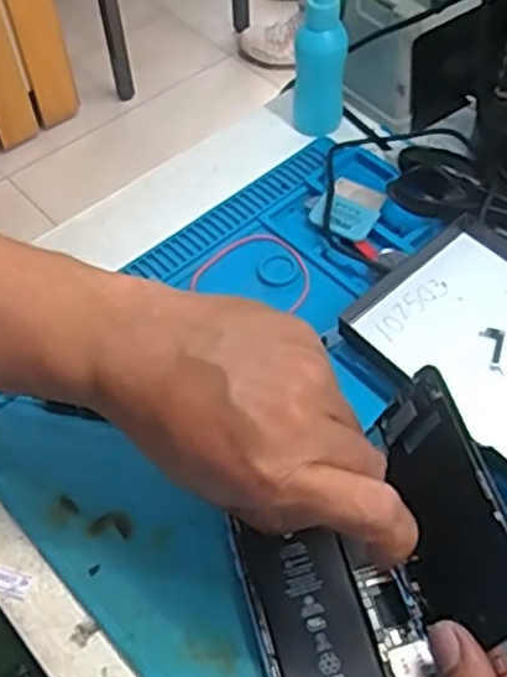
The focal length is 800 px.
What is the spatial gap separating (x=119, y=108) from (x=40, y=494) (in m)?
1.49

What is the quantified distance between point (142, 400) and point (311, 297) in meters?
0.18

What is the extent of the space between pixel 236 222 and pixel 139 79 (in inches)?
59.38

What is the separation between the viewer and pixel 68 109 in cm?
171.5

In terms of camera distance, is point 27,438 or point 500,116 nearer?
point 27,438

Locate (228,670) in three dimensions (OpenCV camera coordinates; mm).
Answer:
(-11, 148, 355)

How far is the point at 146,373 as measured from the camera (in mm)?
322

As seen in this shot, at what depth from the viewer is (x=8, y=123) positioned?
1.65 metres

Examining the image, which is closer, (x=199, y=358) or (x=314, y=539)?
(x=199, y=358)

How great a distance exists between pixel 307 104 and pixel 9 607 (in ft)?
1.21

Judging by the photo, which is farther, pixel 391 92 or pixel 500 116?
pixel 391 92

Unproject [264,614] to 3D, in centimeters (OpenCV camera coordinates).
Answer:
(0.5, 12.6, 36.5)

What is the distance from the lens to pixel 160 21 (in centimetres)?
202.7

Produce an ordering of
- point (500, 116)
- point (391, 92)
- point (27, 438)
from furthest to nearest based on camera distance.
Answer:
point (391, 92) → point (500, 116) → point (27, 438)

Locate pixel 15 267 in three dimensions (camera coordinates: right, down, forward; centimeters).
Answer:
(-9.8, -2.9, 32.8)

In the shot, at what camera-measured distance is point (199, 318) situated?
33.5 centimetres

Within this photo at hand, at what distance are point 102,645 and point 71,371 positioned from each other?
13.2cm

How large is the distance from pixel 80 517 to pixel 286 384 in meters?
0.15

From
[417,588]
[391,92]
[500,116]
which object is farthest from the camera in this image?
[391,92]

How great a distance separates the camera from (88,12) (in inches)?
79.60

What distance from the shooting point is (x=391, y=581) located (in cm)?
37.2

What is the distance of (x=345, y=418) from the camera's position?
328 mm

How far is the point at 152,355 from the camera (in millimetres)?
324
